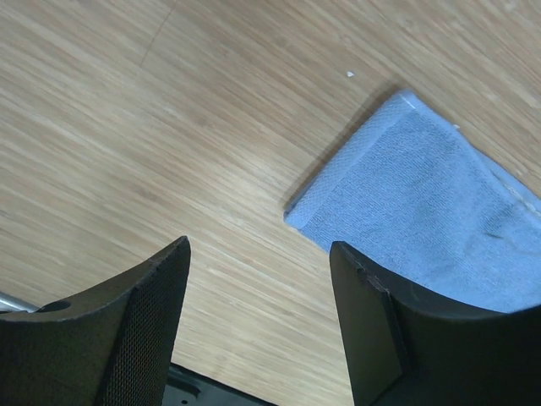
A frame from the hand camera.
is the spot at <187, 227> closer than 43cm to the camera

yes

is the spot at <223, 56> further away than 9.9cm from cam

yes

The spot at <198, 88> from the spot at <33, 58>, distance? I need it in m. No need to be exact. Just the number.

0.10

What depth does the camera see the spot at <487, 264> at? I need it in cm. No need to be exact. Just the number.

27

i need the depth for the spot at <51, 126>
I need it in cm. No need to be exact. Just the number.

22

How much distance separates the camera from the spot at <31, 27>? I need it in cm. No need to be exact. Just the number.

19

